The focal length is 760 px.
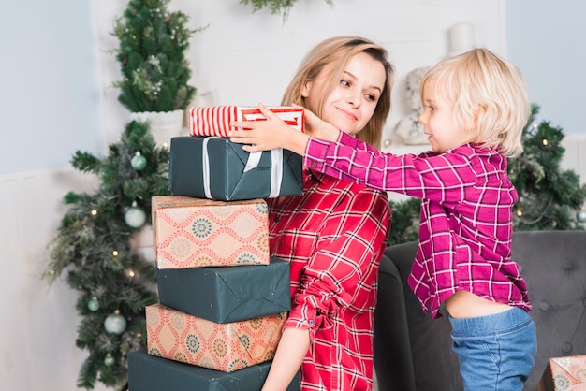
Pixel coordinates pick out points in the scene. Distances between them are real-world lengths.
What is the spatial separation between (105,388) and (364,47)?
2.02 m

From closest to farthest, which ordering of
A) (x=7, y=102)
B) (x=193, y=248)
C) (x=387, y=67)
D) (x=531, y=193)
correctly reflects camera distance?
(x=193, y=248)
(x=387, y=67)
(x=7, y=102)
(x=531, y=193)

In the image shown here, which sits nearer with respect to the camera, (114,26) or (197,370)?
(197,370)

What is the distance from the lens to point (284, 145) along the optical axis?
147 centimetres

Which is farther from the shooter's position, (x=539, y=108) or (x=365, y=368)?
(x=539, y=108)

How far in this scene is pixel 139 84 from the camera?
283cm

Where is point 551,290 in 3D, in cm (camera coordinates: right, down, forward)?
(81, 30, 235)

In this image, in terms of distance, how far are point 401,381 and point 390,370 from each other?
42 millimetres

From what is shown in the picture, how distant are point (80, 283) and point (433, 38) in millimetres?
1726

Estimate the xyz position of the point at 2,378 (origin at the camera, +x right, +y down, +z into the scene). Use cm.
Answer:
(-90, 56, 233)

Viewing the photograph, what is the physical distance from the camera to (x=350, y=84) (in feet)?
5.86

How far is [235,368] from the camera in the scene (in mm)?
1460

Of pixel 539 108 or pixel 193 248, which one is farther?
pixel 539 108

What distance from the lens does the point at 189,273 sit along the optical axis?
1479 mm

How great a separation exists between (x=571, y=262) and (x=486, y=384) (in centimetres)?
86

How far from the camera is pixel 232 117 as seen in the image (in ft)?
4.76

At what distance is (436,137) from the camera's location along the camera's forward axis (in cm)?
170

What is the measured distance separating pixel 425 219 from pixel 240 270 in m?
0.47

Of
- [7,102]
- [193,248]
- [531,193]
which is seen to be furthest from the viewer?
[531,193]

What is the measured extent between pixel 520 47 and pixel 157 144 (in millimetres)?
1569

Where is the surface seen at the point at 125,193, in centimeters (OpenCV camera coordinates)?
(-60, -1, 270)

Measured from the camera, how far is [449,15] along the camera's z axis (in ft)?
10.4

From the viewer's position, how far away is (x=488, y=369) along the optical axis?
5.39ft
